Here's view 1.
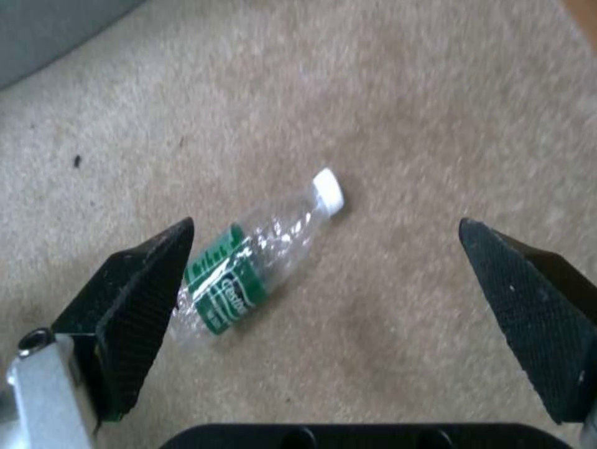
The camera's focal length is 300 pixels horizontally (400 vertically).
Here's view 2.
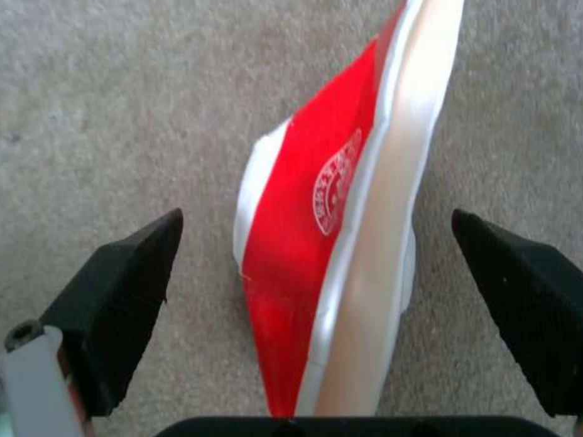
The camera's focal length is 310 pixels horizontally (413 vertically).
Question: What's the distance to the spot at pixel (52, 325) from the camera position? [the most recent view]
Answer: roughly 6.8 cm

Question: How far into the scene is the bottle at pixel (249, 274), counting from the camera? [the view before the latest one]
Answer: roughly 26.1 cm

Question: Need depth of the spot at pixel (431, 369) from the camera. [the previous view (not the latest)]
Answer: roughly 26.8 cm

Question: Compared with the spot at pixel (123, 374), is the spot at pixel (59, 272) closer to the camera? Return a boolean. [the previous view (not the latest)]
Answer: false

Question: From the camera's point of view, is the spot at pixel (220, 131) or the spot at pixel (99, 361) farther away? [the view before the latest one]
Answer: the spot at pixel (220, 131)

